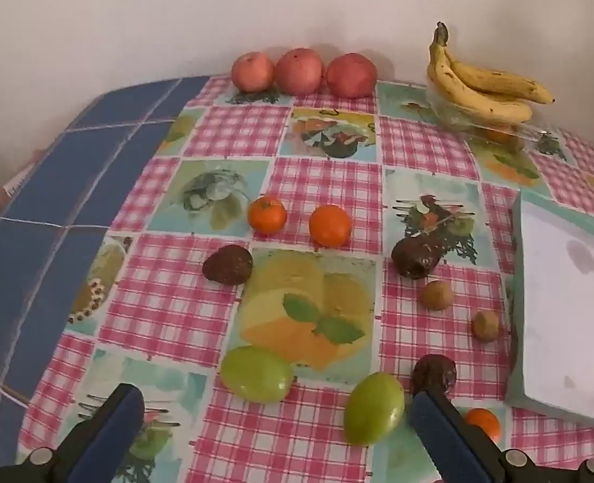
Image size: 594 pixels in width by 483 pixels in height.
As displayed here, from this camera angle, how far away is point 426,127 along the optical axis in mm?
423

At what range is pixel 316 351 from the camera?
9.47 inches

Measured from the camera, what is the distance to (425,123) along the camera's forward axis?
0.432m

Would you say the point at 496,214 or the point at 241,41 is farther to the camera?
the point at 241,41

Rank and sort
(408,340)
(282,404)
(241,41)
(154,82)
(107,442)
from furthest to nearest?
(154,82) → (241,41) → (408,340) → (282,404) → (107,442)

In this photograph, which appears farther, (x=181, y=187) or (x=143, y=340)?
(x=181, y=187)

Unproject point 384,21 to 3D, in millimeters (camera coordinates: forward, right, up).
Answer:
(438, 146, 367)

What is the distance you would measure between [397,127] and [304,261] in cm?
25.1

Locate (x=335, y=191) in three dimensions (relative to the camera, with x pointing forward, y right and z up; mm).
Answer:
(345, 41, 54)

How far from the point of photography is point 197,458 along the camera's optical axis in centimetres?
18.4

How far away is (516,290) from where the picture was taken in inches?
9.95

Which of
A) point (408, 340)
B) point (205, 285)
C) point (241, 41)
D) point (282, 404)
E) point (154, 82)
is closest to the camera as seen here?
point (282, 404)

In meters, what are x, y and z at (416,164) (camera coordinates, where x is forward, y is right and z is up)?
(0.364, 0.141, 0.095)

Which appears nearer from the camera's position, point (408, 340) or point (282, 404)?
point (282, 404)

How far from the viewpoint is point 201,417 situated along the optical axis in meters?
0.208

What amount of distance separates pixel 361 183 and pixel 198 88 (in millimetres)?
364

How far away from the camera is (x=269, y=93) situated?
1.617 feet

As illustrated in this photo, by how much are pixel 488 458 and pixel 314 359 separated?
0.185 meters

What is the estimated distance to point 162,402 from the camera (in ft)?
0.704

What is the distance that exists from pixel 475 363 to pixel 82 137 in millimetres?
651

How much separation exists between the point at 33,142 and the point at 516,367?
1.120 m

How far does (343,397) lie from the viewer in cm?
21.8
